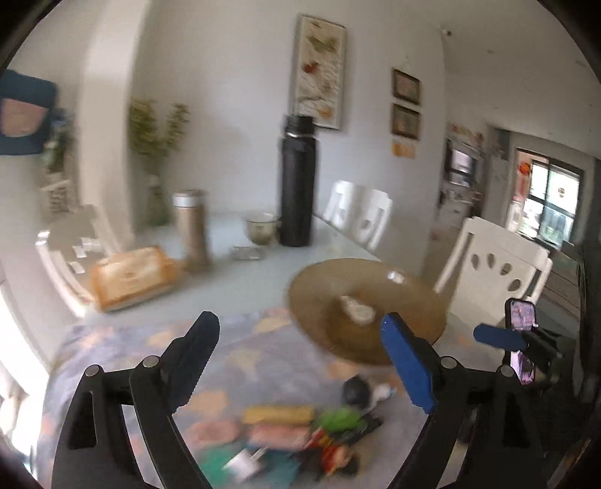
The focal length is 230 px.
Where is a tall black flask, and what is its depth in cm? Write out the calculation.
Position in the image: (296, 184)
Edge pixels: (279, 180), (315, 181)
Apparent size = √((315 - 279)² + (181 - 180)²) = 36 px
Physical size ≈ 10.2 cm
Depth = focal length × physical size / apparent size = 230 × 10.2 / 36 = 65.2 cm
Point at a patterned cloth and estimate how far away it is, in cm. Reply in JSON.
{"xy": [124, 349], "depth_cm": 27.5}
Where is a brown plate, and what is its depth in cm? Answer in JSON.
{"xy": [337, 293], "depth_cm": 45.2}
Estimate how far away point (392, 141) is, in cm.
119.6
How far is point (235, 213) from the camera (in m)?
1.031
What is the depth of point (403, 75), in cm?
101.7
